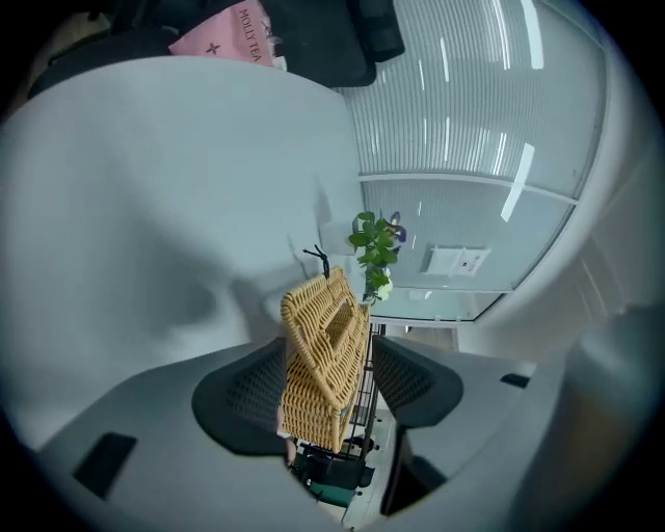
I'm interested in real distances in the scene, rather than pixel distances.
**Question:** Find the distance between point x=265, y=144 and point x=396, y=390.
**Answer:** 24.0cm

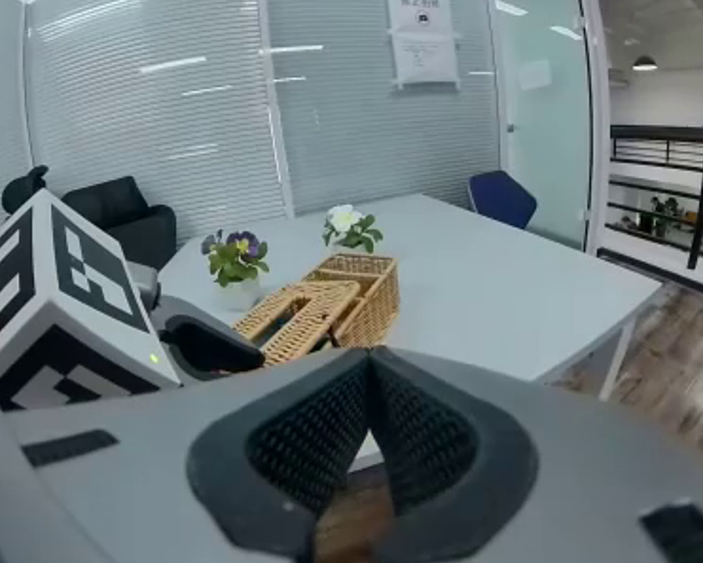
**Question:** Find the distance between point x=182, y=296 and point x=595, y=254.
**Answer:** 261.9cm

